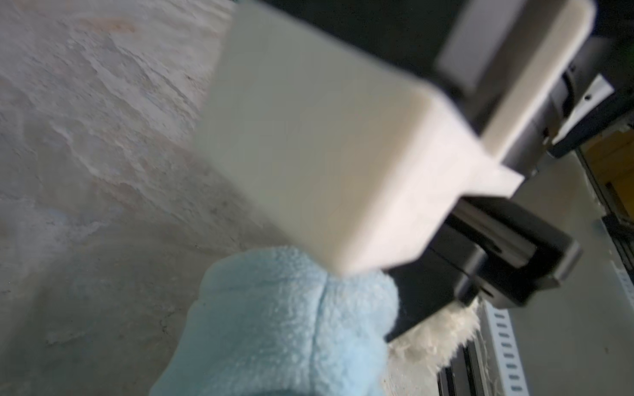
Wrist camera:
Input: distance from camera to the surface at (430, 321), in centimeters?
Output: 13.5
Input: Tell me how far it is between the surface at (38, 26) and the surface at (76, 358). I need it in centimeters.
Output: 31.5
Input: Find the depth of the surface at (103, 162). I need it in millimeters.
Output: 278
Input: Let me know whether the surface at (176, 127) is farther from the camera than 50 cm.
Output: No.
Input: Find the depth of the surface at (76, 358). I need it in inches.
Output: 8.0
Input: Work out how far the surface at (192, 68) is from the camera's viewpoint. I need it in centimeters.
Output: 37.5
